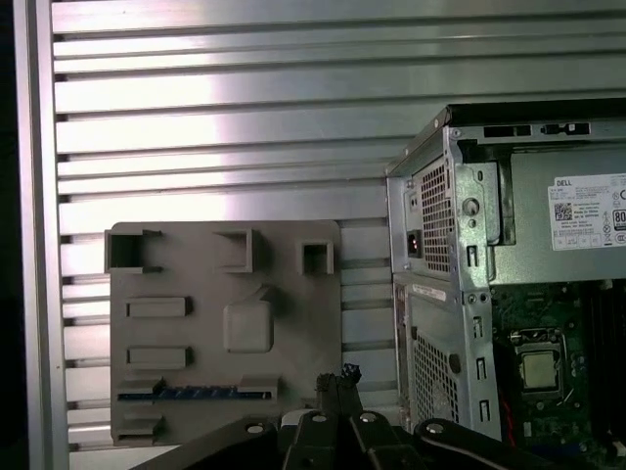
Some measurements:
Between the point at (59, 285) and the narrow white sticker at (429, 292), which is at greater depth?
The point at (59, 285).
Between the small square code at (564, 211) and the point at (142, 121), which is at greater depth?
The point at (142, 121).
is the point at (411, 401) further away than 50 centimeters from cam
No.
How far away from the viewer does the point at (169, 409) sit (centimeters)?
About 36.1 centimeters.
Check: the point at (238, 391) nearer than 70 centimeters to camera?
Yes.
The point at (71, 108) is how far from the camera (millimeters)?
About 376 millimeters.
